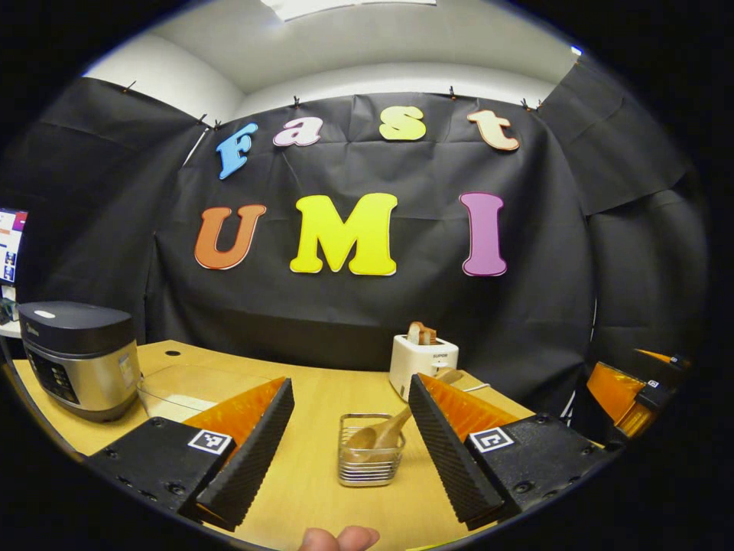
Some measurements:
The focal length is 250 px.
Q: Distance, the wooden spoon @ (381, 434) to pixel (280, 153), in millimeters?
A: 1029 mm
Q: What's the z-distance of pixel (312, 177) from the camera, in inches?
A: 30 in
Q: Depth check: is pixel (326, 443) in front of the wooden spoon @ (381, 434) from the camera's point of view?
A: No
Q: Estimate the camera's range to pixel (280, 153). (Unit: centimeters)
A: 81 cm
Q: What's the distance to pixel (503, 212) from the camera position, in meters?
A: 0.65 m
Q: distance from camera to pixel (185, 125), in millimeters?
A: 737 mm
